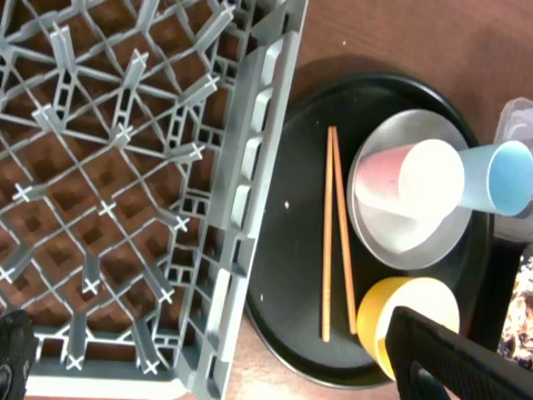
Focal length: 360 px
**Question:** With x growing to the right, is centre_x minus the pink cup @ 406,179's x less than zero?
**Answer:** Yes.

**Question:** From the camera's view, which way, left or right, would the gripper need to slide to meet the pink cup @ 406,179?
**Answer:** Right.

